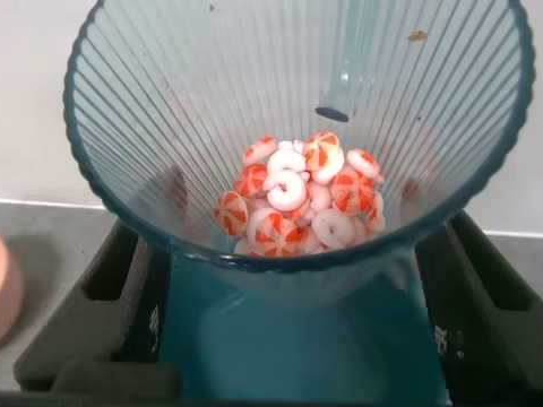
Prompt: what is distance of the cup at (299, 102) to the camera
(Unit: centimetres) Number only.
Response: 15.8

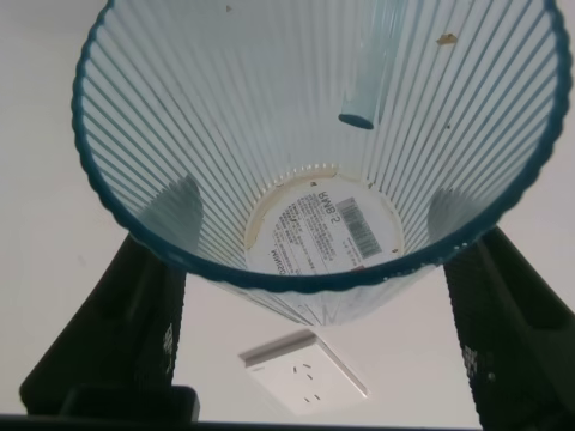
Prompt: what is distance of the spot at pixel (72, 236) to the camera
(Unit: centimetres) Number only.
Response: 34.2

